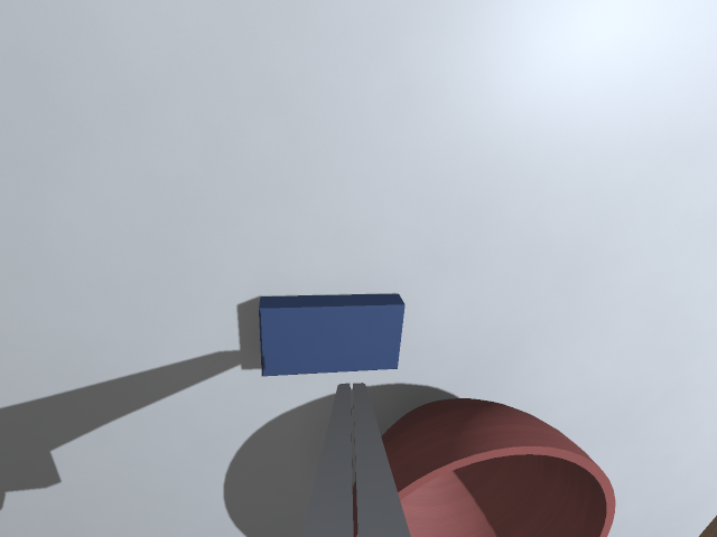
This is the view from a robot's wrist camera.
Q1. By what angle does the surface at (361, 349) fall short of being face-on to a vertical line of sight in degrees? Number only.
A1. 0

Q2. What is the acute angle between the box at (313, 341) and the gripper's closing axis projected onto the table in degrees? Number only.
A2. 4

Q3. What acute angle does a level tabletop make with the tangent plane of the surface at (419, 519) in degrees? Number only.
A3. 54

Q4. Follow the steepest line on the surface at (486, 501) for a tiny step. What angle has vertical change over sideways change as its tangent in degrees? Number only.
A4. 54

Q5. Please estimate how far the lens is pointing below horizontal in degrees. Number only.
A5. 65

